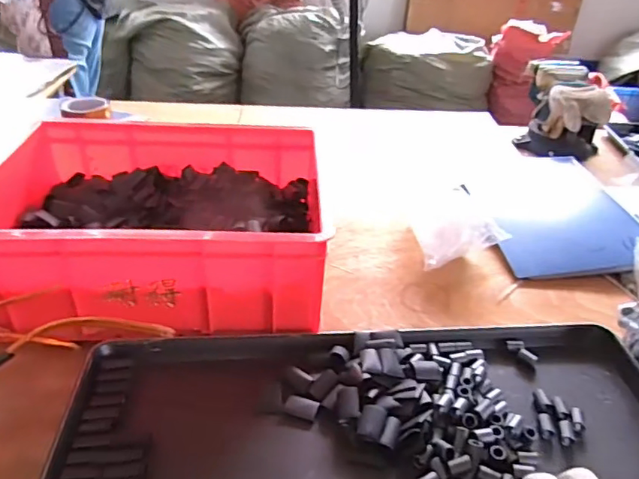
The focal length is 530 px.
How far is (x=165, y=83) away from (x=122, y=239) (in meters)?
1.994

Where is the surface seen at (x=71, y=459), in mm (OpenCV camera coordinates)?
(-217, 192, 465)

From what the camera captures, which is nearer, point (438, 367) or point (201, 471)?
point (201, 471)

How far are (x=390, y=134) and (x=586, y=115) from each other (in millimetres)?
395

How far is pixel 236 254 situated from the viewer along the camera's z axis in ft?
1.780

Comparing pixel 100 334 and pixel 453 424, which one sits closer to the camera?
pixel 453 424

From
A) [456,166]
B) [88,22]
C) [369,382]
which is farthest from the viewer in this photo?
[88,22]

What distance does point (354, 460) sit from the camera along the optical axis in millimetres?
483

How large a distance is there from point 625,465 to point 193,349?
17.71 inches

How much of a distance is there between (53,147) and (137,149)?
115mm

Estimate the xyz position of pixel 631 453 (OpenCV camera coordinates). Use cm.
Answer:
(30.7, 21.0, 50.9)

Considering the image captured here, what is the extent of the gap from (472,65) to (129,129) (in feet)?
6.308

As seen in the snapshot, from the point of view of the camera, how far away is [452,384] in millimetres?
552

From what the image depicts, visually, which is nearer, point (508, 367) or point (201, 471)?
point (201, 471)

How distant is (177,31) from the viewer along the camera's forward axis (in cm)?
222.1

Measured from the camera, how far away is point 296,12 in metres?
2.214

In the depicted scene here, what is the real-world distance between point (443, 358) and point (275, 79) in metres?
2.000

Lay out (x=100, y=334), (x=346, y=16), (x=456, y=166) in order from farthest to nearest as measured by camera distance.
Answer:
1. (x=346, y=16)
2. (x=456, y=166)
3. (x=100, y=334)

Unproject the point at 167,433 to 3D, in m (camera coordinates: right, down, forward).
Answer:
(-0.142, 0.182, 0.495)

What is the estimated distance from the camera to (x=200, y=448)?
486mm

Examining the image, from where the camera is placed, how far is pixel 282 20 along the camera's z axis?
2257 mm

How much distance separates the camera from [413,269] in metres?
0.729

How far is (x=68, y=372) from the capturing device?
571mm
